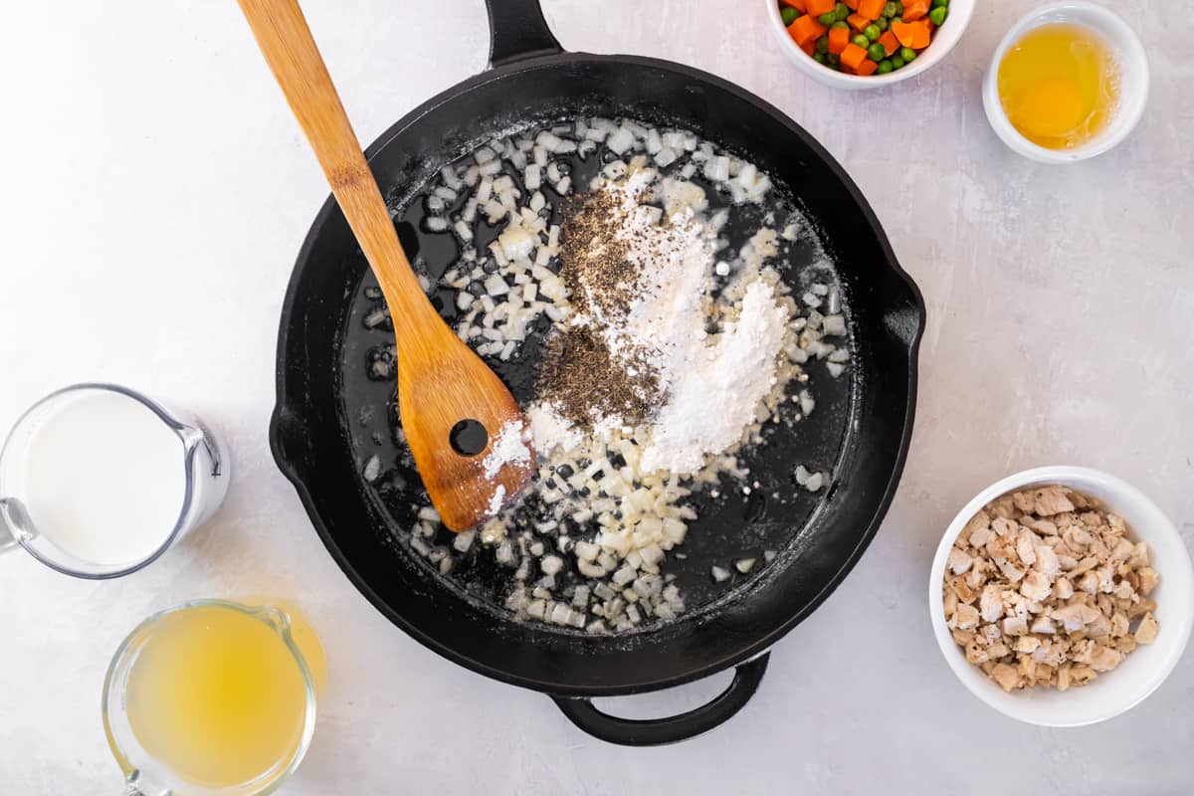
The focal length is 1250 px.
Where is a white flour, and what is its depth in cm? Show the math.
Pixel: (681, 332)
Edges: (679, 184), (688, 471)
Span in the image = √((688 - 679)² + (471 - 184)²) = 287 px
True span ≈ 13.4 cm
Distance from the camera = focal length × true span / span in the image = 1250 × 13.4 / 287 = 58.4 cm
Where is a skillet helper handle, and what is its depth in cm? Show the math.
Pixel: (669, 724)
Edges: (583, 729), (757, 689)
Span in the image = √((757 - 583)² + (729 - 689)²) = 179 px
True span ≈ 8.2 cm
Distance from the camera = focal length × true span / span in the image = 1250 × 8.2 / 179 = 57.3 cm
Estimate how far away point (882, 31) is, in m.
0.59
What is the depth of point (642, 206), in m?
0.60
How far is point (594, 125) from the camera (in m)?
0.61
